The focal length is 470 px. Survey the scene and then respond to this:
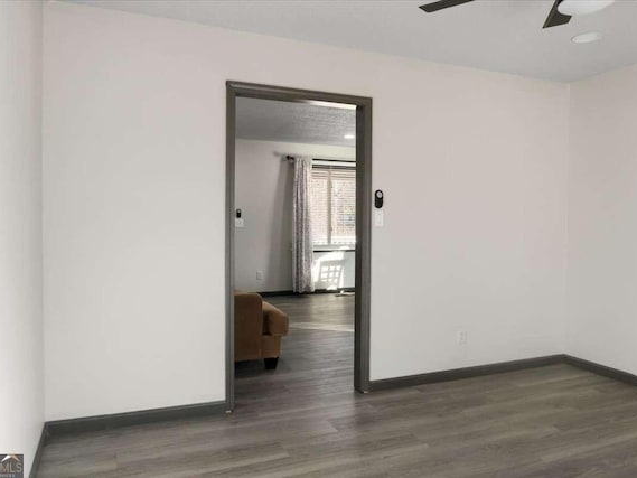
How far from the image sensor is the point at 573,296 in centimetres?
422

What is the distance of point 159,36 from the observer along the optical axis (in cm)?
284

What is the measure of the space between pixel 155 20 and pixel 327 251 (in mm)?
5776

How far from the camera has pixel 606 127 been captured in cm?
393

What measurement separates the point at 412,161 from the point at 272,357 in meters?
1.99

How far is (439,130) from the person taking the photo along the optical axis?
368 cm

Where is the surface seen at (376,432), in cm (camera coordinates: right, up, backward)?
(34, -115, -281)

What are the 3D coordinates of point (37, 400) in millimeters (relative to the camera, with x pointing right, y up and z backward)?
(-1457, -836, -2428)

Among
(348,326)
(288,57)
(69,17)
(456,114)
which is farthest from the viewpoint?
(348,326)

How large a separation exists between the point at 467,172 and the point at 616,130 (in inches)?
49.7

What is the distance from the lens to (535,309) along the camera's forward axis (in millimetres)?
4152

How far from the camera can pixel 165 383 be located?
2.92 m

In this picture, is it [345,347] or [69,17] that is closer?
[69,17]

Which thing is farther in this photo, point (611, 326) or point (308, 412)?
point (611, 326)

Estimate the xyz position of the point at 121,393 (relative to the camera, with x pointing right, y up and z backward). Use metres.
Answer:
(-1.18, -0.93, -2.82)

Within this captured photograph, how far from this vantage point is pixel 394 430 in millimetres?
2839

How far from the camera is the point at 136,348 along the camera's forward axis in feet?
9.33

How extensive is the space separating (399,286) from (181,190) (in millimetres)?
1722

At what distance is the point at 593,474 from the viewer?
2.37m

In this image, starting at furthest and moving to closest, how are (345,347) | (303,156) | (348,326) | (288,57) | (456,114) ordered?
(303,156)
(348,326)
(345,347)
(456,114)
(288,57)

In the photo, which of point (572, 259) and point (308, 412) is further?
point (572, 259)

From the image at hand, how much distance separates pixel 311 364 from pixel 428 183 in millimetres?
1857

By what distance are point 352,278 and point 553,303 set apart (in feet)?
14.9
